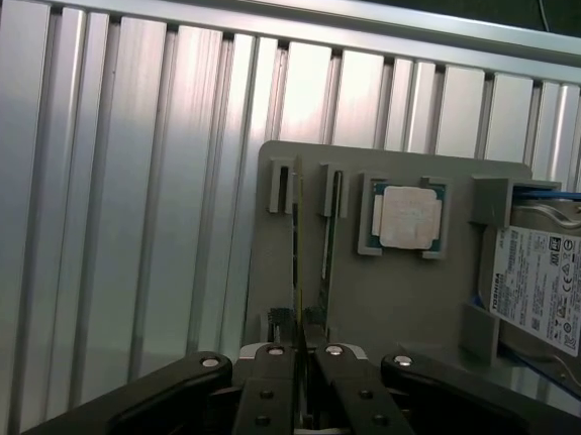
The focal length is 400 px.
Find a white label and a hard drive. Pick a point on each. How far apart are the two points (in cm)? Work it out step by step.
White label: at (539, 265), depth ≈ 23.1 cm
Hard drive: at (553, 311), depth ≈ 21.8 cm
Offset in the image plane ≈ 2.3 cm
Depth offset = 23.1 - 21.8 = 1.3 cm
Straight-line distance = sqrt(offset in the image plane^2 + depth offset^2) = sqrt(2.3^2 + 1.3^2) = 2.6 cm
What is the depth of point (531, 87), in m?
0.305
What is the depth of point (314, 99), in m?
0.293
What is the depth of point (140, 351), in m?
0.288
